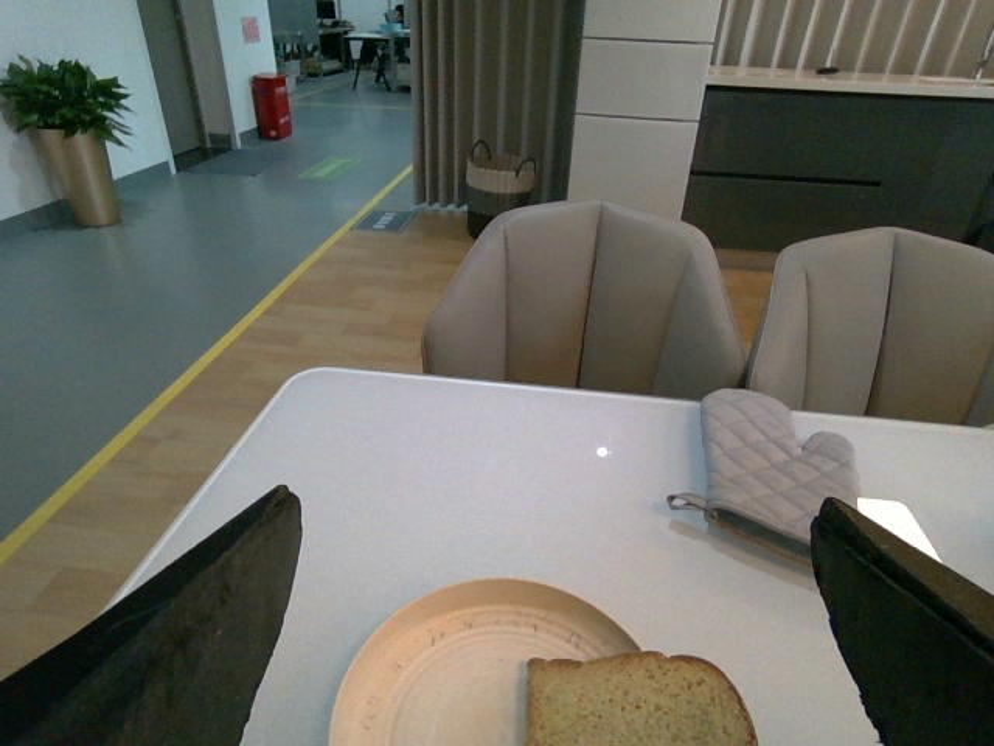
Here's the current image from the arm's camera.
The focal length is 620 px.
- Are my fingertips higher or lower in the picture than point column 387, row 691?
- higher
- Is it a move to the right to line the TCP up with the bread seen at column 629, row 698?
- yes
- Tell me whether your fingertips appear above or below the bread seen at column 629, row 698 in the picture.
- above
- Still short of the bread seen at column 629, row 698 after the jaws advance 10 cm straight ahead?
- yes
